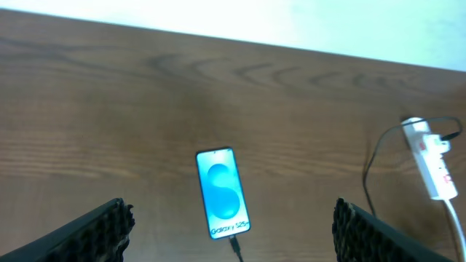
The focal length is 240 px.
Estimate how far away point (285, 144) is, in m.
0.519
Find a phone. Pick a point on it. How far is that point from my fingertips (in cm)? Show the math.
Where the fingertips would meet: pixel (232, 214), depth ≈ 9.5 cm
Phone: pixel (226, 208), depth ≈ 42.7 cm
Ahead = object depth - fingertip depth = 42.7 - 9.5 = 33.2 cm
Right of the fingertips ≈ -1.5 cm
Down from the fingertips ≈ 10.6 cm
Total distance = sqrt(ahead^2 + right^2 + down^2) = sqrt(33.2^2 + (-1.5)^2 + 10.6^2) = 34.9 cm
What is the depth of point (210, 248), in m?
0.404
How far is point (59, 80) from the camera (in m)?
0.456
